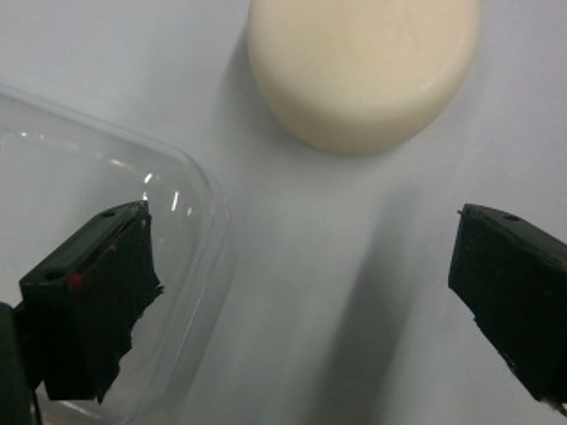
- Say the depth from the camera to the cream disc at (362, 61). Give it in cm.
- About 10.0 centimetres
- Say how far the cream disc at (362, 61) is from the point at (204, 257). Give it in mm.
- About 82 millimetres
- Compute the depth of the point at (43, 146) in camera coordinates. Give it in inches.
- About 5.7 inches
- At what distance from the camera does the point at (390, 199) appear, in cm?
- About 13.4 centimetres
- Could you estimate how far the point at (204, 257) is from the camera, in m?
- About 0.136 metres
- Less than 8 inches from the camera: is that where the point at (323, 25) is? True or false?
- True
